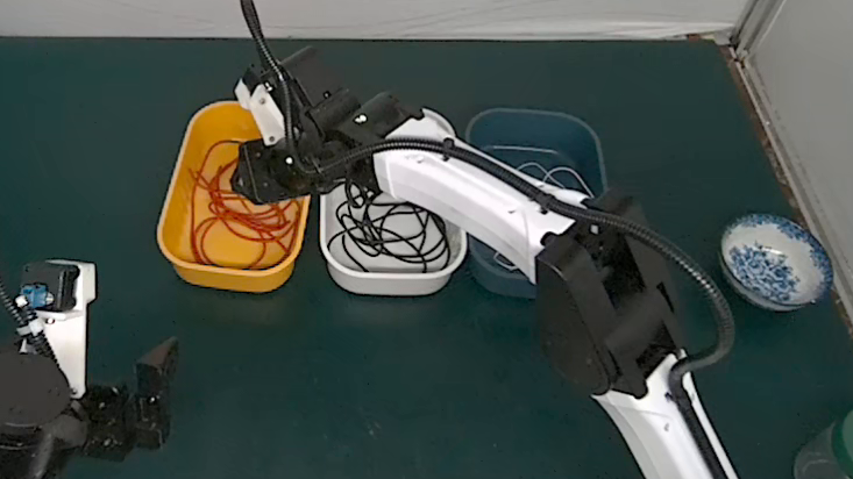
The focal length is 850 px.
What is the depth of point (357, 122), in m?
0.744
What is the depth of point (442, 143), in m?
0.679
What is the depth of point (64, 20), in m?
1.234
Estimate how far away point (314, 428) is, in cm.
87.3
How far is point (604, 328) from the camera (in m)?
0.595
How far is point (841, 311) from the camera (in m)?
0.971
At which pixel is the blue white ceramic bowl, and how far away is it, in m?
(767, 261), 0.992 m
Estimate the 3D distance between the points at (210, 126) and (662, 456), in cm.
62.9
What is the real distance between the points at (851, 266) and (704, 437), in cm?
58.1
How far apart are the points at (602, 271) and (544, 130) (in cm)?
41.9
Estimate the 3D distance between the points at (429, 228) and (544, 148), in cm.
46.8
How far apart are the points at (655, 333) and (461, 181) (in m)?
0.177
